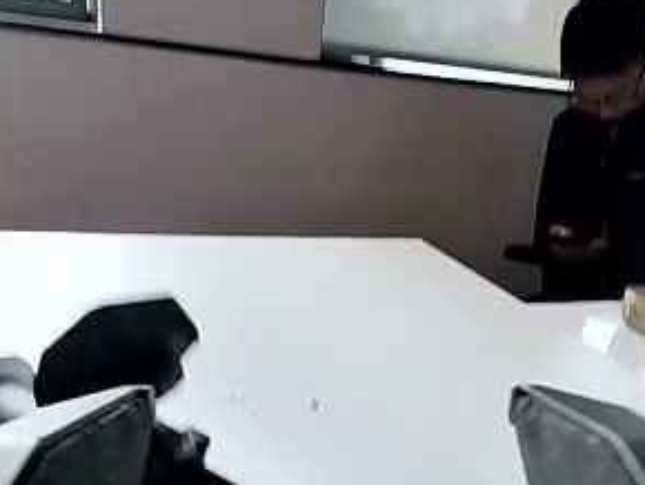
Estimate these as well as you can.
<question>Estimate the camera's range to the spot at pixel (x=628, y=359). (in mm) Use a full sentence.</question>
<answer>The picture puts the spot at pixel (x=628, y=359) at a depth of 684 millimeters.</answer>
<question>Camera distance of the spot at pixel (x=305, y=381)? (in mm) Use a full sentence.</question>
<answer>In this image, the depth of the spot at pixel (x=305, y=381) is roughly 561 millimeters.</answer>
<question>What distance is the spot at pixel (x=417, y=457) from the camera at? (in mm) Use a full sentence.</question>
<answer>Looking through the camera, the spot at pixel (x=417, y=457) is about 466 millimeters away.</answer>
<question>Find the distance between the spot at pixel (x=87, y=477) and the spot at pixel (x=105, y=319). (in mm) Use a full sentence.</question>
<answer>In the real scene, the spot at pixel (x=87, y=477) and the spot at pixel (x=105, y=319) are separated by 173 millimeters, point to point.</answer>
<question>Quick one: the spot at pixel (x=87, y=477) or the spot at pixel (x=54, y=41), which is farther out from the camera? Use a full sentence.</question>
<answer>Between the spot at pixel (x=87, y=477) and the spot at pixel (x=54, y=41), the one that lies farther from the camera is the spot at pixel (x=54, y=41).</answer>
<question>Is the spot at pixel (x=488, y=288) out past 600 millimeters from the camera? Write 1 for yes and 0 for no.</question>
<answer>1</answer>
